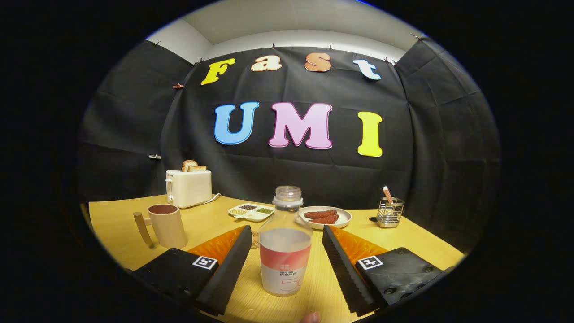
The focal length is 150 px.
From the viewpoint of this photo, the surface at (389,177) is 68.6 centimeters away.
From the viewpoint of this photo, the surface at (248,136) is 80.7 centimeters away.
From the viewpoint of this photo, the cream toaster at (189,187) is 47.7 centimeters away.
